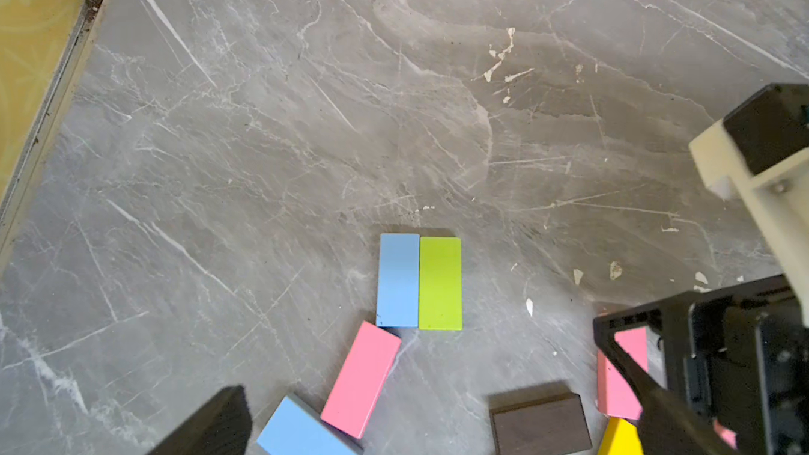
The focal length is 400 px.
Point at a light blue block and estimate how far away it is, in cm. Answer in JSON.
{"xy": [311, 451], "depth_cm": 24.7}
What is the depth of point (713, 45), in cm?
38.2
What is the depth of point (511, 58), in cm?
36.7
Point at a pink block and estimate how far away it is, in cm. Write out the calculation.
Location: (371, 355)
Endpoints: (340, 370), (381, 389)
Size in pixels = sqrt((381 - 340)**2 + (389 - 370)**2) = 45 px
Real size ~ 2.8 cm
Distance from the camera = focal length * real size / size in pixels = 400 * 2.8 / 45 = 24.9 cm
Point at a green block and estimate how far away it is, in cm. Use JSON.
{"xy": [439, 290], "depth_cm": 28.2}
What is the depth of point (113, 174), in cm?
31.4
